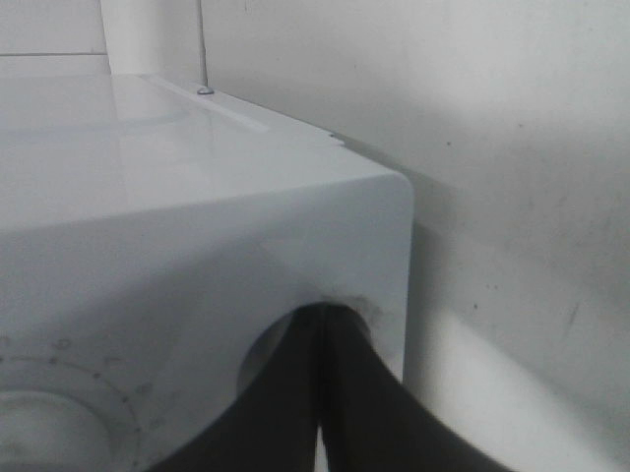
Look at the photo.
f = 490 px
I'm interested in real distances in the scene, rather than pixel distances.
Calculate the distance from pixel column 256, row 301 to pixel column 189, row 287. Reply in plain English. Answer: Straight line: 0.6 inches.
Calculate the distance from pixel column 570, row 412 to pixel column 199, row 418. Reply in plain English. Answer: Straight line: 3.2 inches.
Calculate the distance from pixel column 341, row 313 to pixel column 617, row 161. Reply in plain English. Answer: Straight line: 2.5 inches.
What's the distance from my viewpoint to pixel column 83, row 249? Reply in plain English. Answer: It's about 3.5 inches away.
Estimate the camera's range to pixel column 199, row 418. Reply in plain English. Answer: I'd say 4.1 inches.
Find the distance between pixel column 189, row 287 and the camera. Reply in plain English. Answer: I'd say 3.8 inches.
